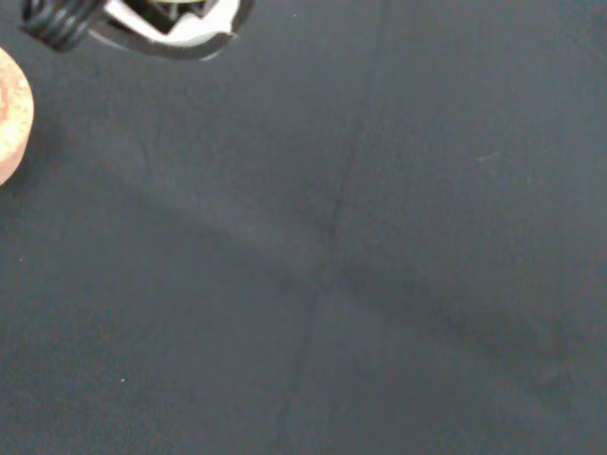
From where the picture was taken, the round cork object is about 0.264 m away.
